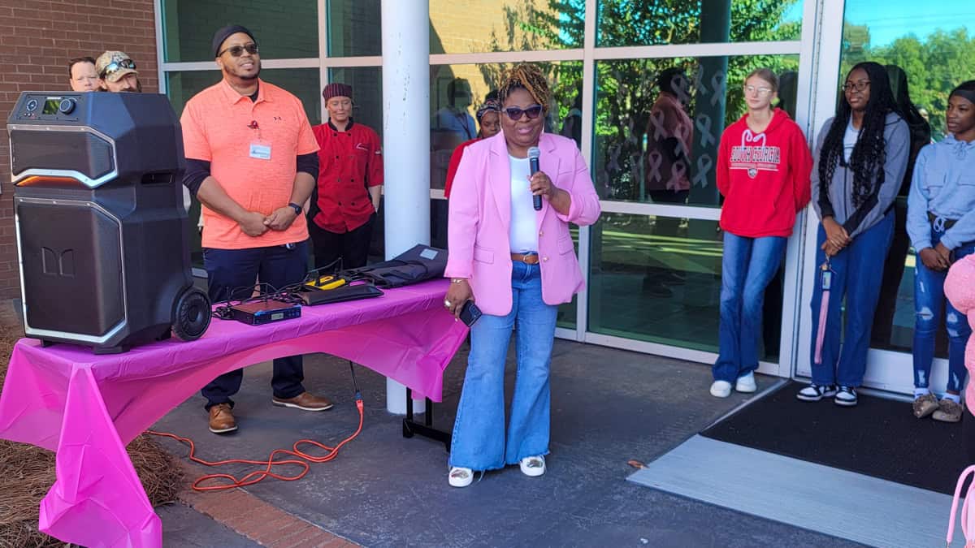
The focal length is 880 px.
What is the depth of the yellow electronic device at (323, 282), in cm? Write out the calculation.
Edge pixels: (304, 284), (347, 281)
Real span: about 18.6 cm
Span in pixels = sqrt((347 - 304)^2 + (284 - 281)^2) = 43 px
Distance from the camera = focal length * real span / span in pixels = 880 * 18.6 / 43 = 380.7 cm
